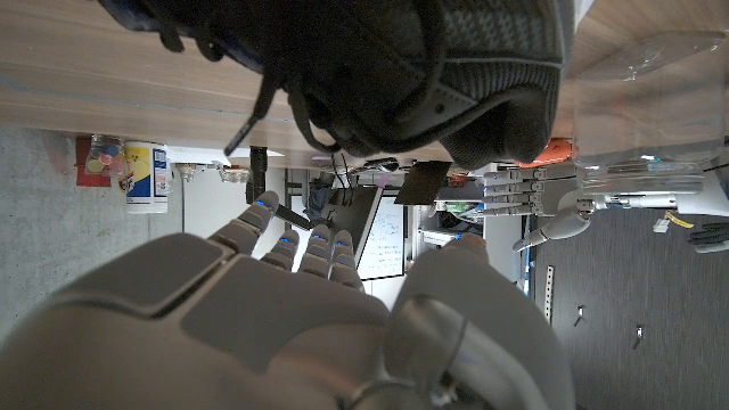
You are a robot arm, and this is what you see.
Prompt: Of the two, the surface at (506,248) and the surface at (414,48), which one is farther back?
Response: The surface at (506,248), by depth.

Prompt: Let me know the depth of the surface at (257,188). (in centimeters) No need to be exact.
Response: It's roughly 73 cm from the lens.

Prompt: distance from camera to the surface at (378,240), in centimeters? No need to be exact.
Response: It's about 251 cm away.

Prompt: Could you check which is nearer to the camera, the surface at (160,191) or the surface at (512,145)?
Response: Pretty sure it's the surface at (512,145).

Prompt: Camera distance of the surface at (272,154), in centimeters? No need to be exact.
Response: It's 100 cm away.

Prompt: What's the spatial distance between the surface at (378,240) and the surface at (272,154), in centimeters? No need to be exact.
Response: They're about 167 cm apart.

